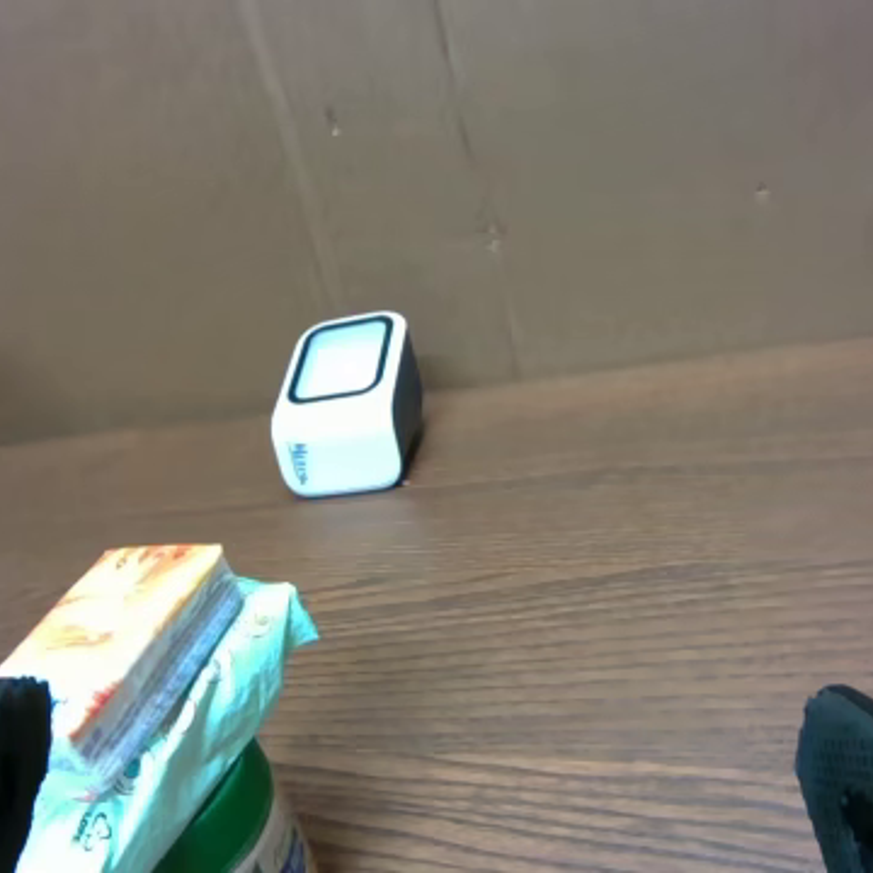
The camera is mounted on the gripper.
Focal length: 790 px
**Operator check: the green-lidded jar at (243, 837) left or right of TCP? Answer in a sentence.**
To grasp the green-lidded jar at (243, 837), the jaws have to slide left.

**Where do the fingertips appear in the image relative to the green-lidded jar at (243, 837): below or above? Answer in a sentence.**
In the image, the fingertips are above the green-lidded jar at (243, 837).

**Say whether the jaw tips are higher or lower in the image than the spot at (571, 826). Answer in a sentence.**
The jaw tips are higher in the image.

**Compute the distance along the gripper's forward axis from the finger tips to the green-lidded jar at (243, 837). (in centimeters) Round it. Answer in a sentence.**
Along where the gripper points, the separation between its tips and the green-lidded jar at (243, 837) is 9 centimeters.

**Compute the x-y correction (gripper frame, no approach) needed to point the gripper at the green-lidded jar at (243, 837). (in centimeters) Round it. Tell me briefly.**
It's 6 centimeters to the left and 13 centimeters down.

